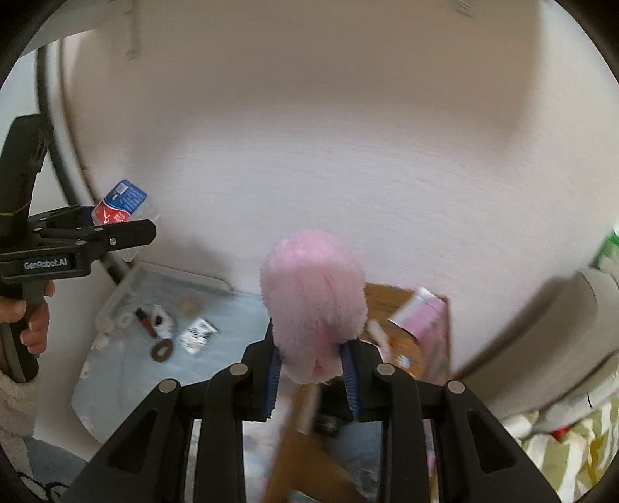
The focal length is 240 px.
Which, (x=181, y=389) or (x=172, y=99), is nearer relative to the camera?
(x=181, y=389)

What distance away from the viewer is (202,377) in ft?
1.017

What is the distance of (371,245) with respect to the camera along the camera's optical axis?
0.953ft

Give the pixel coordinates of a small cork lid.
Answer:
(190, 305)

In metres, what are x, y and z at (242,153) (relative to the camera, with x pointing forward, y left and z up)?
(0.232, 0.075, 0.119)

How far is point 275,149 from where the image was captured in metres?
0.226

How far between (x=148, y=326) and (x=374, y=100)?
1.565 ft

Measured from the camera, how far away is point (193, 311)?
0.385 metres

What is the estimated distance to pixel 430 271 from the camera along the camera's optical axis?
0.991ft

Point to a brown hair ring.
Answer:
[162,350]

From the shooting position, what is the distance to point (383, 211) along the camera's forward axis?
0.838 ft

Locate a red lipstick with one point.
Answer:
[144,321]

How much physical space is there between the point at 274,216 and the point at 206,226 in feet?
0.362

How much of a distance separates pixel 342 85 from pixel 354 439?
37.8cm

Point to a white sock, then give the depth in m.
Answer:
[162, 323], 0.333 m

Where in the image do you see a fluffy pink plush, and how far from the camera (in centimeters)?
[313, 302], 9.3 centimeters

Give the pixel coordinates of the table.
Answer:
(115, 371)

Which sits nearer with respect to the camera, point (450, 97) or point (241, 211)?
point (450, 97)

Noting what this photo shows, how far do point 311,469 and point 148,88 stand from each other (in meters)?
0.497

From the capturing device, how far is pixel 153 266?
0.442 metres

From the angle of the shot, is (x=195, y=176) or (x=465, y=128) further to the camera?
(x=195, y=176)

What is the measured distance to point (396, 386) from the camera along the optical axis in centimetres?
6.6

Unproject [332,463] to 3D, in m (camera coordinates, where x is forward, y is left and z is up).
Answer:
(0.218, -0.025, -0.247)
